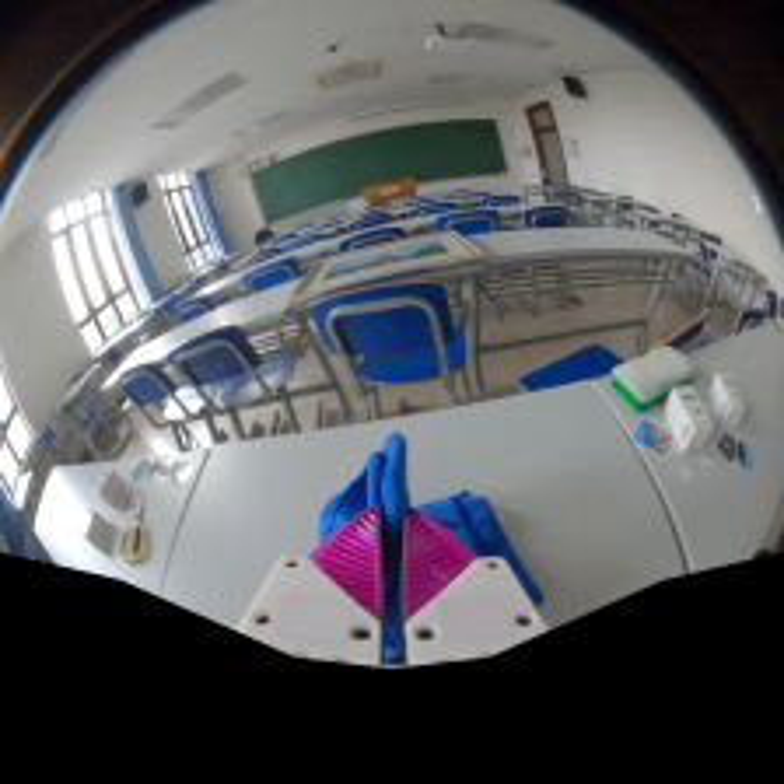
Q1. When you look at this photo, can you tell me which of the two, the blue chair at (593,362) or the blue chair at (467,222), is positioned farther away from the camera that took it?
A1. the blue chair at (467,222)

